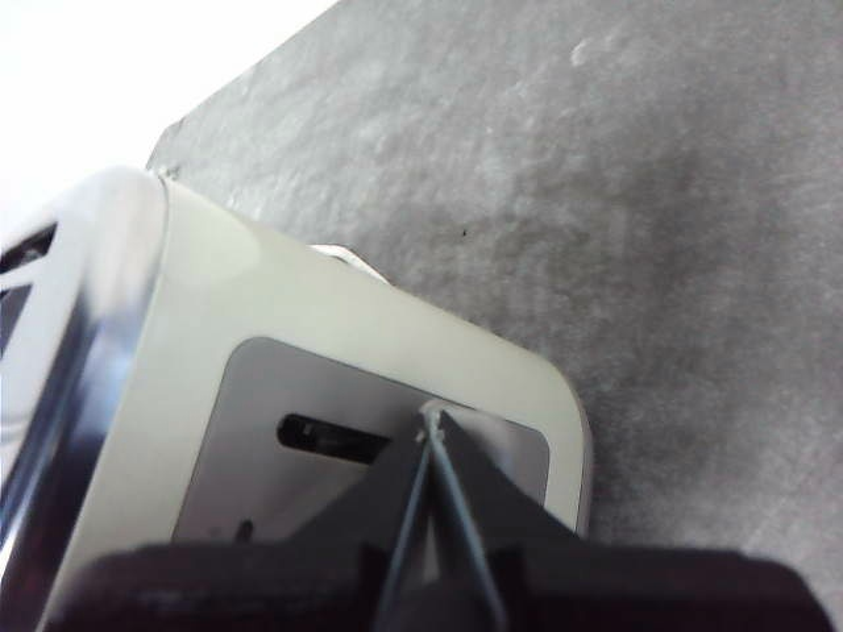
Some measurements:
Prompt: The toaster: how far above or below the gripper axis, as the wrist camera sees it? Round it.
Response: 0.02 m up.

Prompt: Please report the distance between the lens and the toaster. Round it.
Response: 0.12 m.

